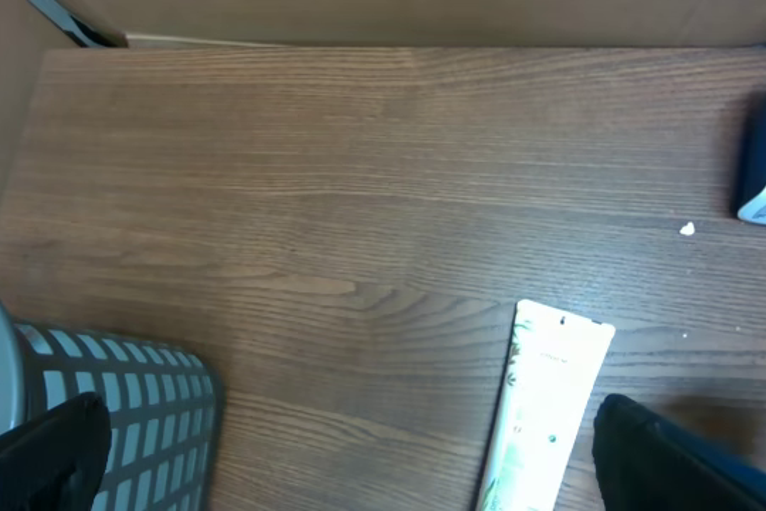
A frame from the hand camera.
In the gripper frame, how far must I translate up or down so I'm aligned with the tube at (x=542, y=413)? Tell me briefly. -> You'd move 205 millimeters down.
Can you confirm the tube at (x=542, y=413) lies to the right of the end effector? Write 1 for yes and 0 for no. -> 1
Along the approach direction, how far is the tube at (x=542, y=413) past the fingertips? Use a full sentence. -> For the fingertips to be even with the tube at (x=542, y=413), the arm must advance 208 millimeters.
